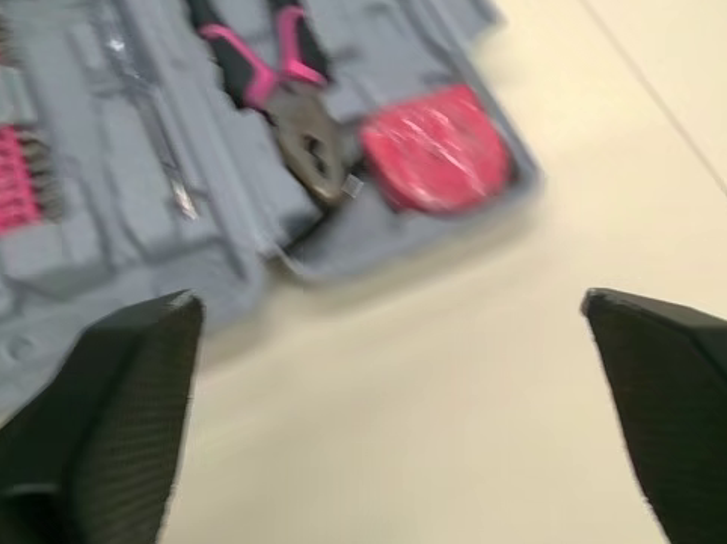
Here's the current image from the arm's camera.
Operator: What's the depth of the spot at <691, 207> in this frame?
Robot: 28.8 cm
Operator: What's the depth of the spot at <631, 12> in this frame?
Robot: 33.1 cm
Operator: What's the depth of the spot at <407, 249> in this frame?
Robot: 23.2 cm
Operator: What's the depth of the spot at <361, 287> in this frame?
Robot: 24.6 cm
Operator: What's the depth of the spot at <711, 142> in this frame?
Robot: 30.6 cm
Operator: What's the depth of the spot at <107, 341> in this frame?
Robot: 7.2 cm
